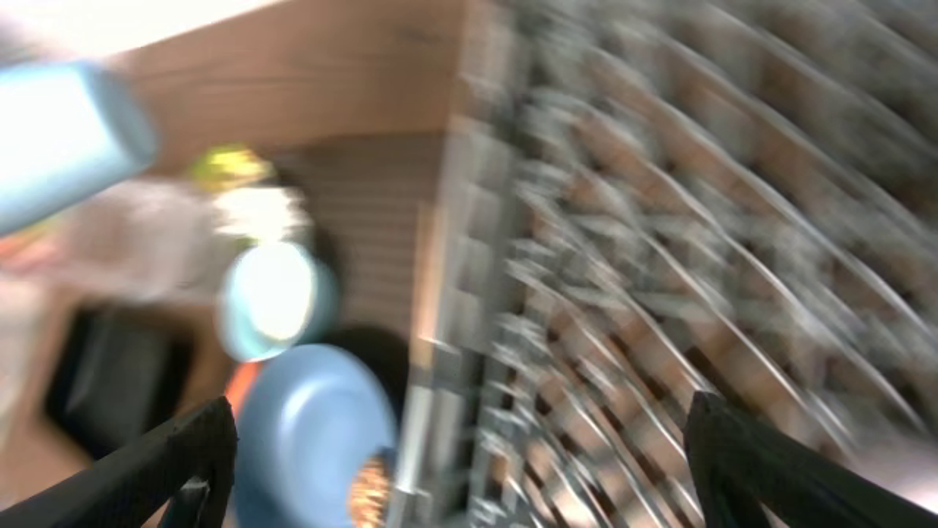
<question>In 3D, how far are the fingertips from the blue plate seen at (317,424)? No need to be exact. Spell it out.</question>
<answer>Seventeen inches.</answer>
